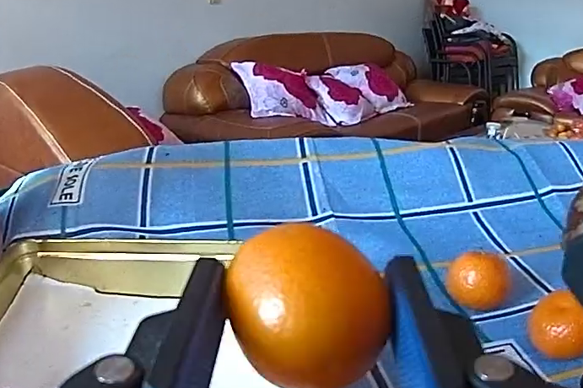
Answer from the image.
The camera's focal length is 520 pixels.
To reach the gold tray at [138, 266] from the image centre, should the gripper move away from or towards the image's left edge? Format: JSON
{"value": "towards"}
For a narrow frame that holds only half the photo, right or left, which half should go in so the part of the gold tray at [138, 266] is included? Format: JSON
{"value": "left"}
